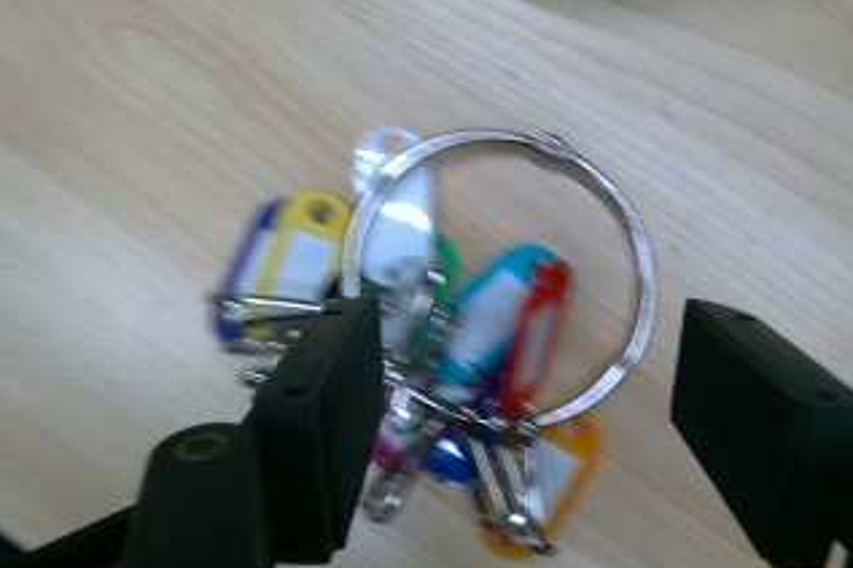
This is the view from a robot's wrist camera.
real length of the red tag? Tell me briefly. The estimated length of the red tag is 4.5 centimeters.
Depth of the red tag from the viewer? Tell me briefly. Along the camera's viewing axis, the red tag is 15.6 centimeters out.
